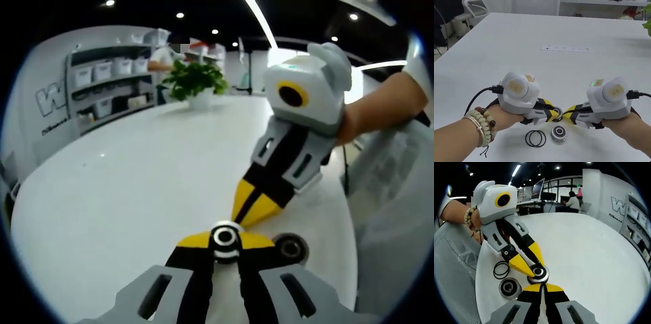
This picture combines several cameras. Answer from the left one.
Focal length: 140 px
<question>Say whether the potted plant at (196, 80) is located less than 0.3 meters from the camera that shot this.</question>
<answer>No</answer>
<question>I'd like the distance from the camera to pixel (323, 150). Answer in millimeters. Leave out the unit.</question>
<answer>107</answer>
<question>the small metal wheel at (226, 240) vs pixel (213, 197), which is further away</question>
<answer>pixel (213, 197)</answer>
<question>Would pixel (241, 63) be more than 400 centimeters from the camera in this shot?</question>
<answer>No</answer>
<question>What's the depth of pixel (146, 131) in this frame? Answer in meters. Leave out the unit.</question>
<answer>0.462</answer>
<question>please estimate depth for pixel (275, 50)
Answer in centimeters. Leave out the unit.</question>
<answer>343.1</answer>
